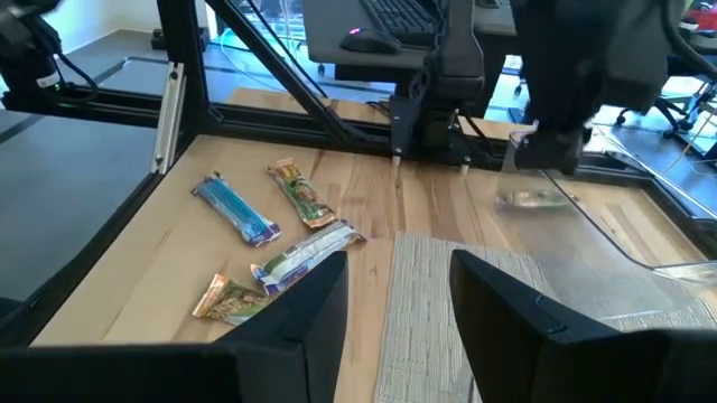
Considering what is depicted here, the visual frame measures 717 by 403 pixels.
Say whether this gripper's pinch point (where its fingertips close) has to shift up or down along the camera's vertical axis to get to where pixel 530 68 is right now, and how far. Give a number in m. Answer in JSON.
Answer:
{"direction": "up", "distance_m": 0.144}

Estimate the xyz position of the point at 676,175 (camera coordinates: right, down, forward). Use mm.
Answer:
(2134, -190, 2465)

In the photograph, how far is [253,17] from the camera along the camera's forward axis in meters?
0.468

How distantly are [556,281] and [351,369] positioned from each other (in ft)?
0.847

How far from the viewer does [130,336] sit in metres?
0.305

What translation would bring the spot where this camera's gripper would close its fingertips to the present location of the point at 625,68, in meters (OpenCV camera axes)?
(0.179, -0.116, 0.152)

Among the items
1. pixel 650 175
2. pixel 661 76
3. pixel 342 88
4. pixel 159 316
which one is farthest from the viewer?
pixel 342 88

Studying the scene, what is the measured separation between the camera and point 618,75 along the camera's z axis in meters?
0.264

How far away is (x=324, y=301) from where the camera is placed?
0.239 ft

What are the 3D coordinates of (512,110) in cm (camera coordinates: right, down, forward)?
(120.4, -75.5, 295.2)

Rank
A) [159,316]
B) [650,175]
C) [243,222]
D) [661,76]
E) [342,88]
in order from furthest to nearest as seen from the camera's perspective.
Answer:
[342,88] > [650,175] > [243,222] > [159,316] > [661,76]

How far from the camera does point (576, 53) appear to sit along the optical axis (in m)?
0.281

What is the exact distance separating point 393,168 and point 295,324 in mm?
497

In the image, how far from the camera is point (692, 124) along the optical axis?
2956mm

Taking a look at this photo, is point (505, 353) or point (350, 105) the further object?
point (350, 105)

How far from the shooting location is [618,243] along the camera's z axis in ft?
1.575

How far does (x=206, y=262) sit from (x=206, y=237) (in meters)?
0.036

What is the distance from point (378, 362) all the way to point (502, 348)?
0.268 meters

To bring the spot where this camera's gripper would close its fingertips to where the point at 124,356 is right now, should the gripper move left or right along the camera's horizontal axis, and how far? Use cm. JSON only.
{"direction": "left", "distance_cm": 3.4}

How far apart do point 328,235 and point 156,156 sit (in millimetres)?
267

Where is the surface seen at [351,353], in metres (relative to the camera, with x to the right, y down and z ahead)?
(-0.012, 0.132, 0.319)

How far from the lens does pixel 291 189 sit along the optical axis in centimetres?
46.7

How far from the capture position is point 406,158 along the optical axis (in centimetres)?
56.3

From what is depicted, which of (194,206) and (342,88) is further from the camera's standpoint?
(342,88)

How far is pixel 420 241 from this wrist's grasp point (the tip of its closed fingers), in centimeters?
33.5

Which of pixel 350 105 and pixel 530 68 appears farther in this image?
pixel 350 105

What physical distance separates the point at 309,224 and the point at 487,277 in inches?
14.08
